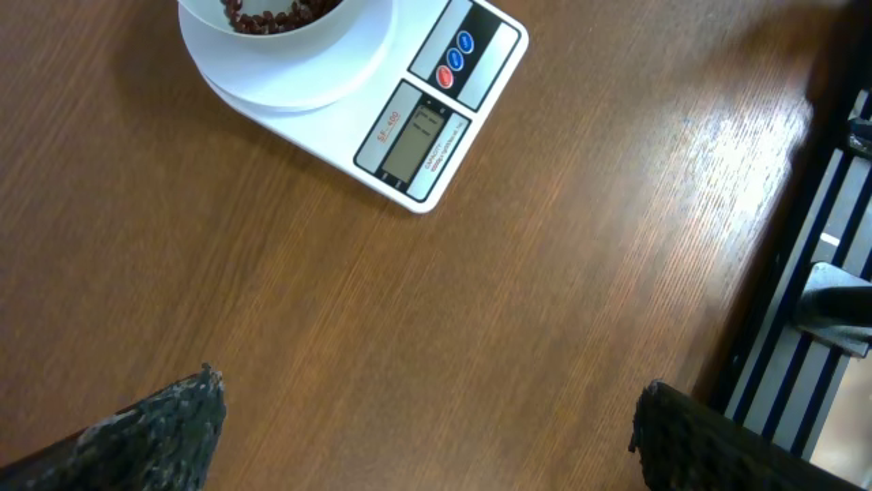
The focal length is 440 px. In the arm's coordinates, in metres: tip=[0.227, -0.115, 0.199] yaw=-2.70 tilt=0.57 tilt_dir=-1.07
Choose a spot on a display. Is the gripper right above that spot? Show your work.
Display: pixel (418, 135)
Going straight down, the gripper lands at: (445, 330)
Gap right in the image: about -0.019 m
Gap up in the image: about 0.131 m
Image right, in the arm's axes = (cos(yaw), sin(yaw)) = (cos(-2.70), sin(-2.70)) = (-0.904, -0.427)
Image up, in the arm's axes = (-sin(yaw), cos(yaw)) = (0.427, -0.904)
Move = gap right * image right + gap up * image up = -0.019 * (-0.904, -0.427) + 0.131 * (0.427, -0.904) = (0.073, -0.110) m
Target = tip + move = (0.227, -0.115) + (0.073, -0.110) = (0.300, -0.225) m
Distance to move = sqrt(0.073^2 + (-0.110)^2) = 0.132 m
Lined up (within 0.02 m)? 0.132 >= 0.02, so no
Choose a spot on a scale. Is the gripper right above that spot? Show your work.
Scale: pixel (379, 97)
Going straight down, the gripper lands at: (445, 330)
Gap right in the image: about -0.046 m
Gap up in the image: about 0.156 m
Image right, in the arm's axes = (cos(yaw), sin(yaw)) = (cos(-2.70), sin(-2.70)) = (-0.904, -0.427)
Image up, in the arm's axes = (-sin(yaw), cos(yaw)) = (0.427, -0.904)
Move = gap right * image right + gap up * image up = -0.046 * (-0.904, -0.427) + 0.156 * (0.427, -0.904) = (0.108, -0.121) m
Target = tip + move = (0.227, -0.115) + (0.108, -0.121) = (0.335, -0.236) m
Distance to move = sqrt(0.108^2 + (-0.121)^2) = 0.162 m
Lined up (within 0.02 m)? 0.162 >= 0.02, so no
